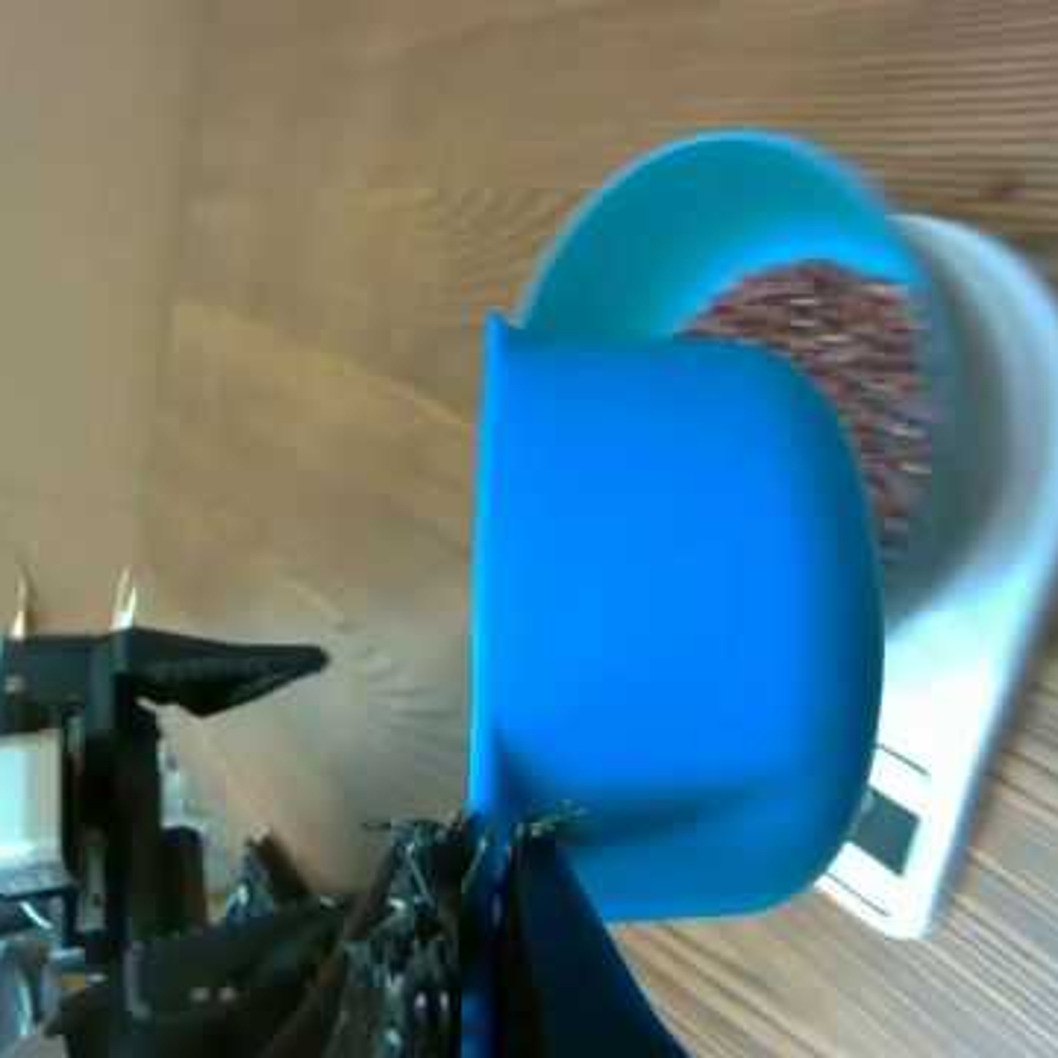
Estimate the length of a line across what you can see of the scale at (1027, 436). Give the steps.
Actual span ~ 20.8 cm
Opposite edges: (931, 925), (1014, 254)
Span in pixels = sqrt((1014 - 931)**2 + (925 - 254)**2) = 676 px
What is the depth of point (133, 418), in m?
0.98
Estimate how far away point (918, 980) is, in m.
0.31
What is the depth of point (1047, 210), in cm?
28.7
